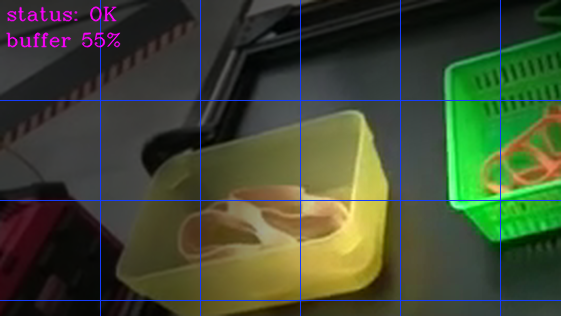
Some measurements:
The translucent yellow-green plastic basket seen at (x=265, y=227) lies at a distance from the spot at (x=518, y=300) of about 200 mm.
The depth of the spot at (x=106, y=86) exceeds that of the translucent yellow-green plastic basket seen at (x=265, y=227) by 2537 mm.
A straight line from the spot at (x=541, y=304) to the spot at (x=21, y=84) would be 3384 mm long.
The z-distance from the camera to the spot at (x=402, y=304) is 445 mm.
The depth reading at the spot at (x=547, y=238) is 420 mm.
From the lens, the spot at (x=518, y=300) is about 400 mm away.
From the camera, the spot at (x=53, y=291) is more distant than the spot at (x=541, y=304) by 1387 mm.
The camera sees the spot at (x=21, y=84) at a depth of 3483 mm.
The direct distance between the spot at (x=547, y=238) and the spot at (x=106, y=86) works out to 2790 mm.
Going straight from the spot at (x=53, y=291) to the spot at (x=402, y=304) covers 1487 mm.
